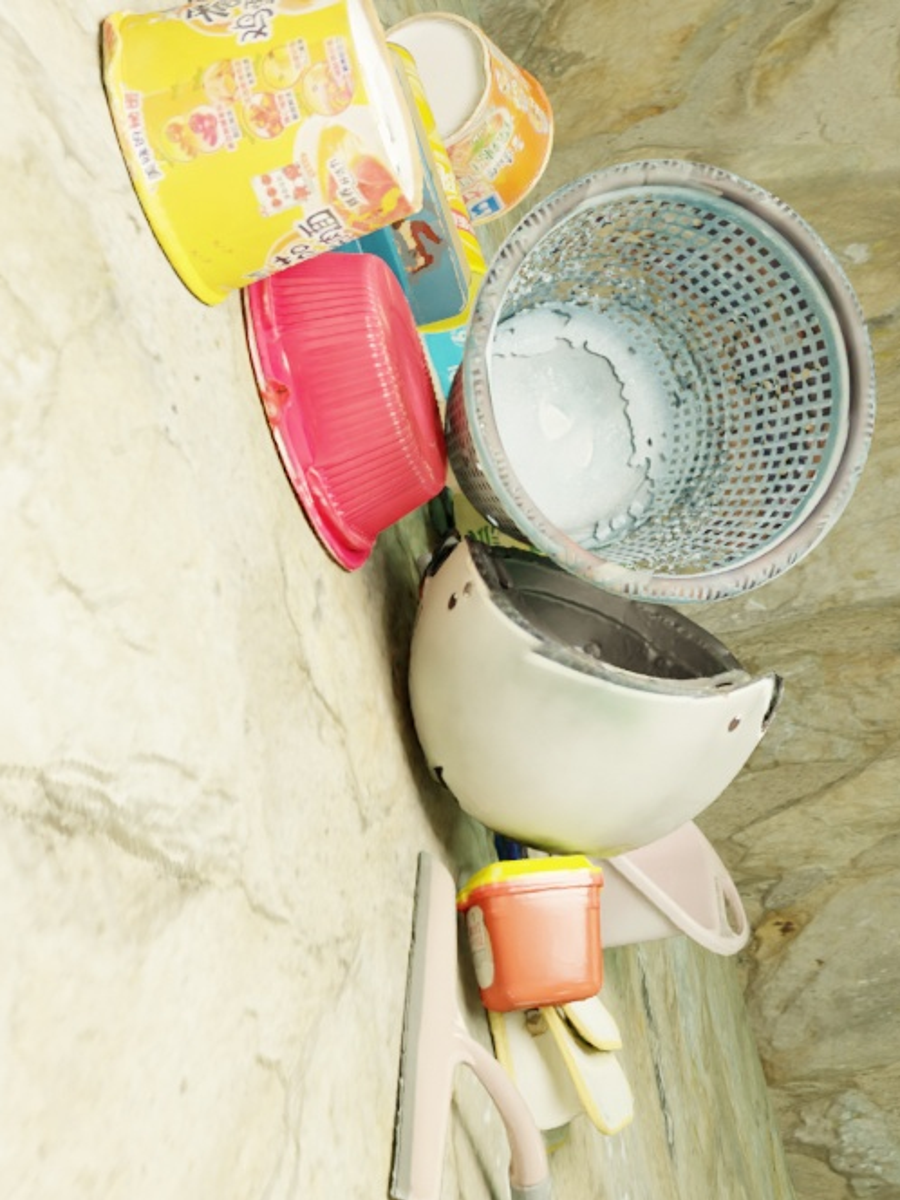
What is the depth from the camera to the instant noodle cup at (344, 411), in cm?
91.2
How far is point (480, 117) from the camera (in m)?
1.286
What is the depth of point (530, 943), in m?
0.900
